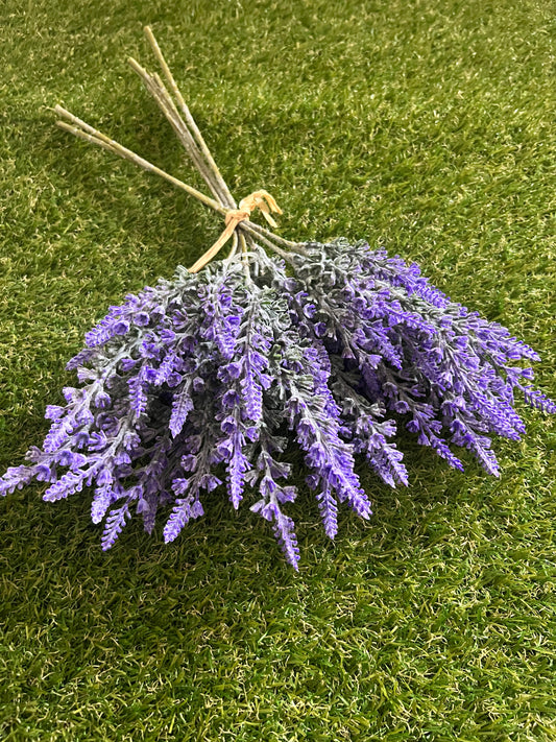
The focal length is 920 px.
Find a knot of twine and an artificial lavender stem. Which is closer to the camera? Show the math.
Knot of twine: at (237, 219), depth ≈ 62.3 cm
Artificial lavender stem: at (190, 118), depth ≈ 69.4 cm
Comparison: 62.3 < 69.4
Closer to the camera: knot of twine
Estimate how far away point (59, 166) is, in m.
0.698
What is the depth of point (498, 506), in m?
0.573
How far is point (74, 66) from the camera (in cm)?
74.9
